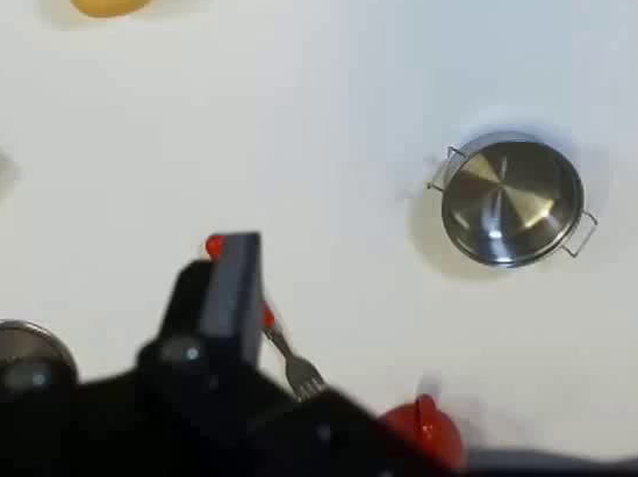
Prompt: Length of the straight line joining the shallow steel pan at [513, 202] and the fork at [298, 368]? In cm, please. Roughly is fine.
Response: about 22 centimeters

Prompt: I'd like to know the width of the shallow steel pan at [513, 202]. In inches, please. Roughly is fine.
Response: about 4 inches

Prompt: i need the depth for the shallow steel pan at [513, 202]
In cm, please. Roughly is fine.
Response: about 61 centimeters

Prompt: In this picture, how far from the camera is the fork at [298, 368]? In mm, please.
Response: about 691 millimeters

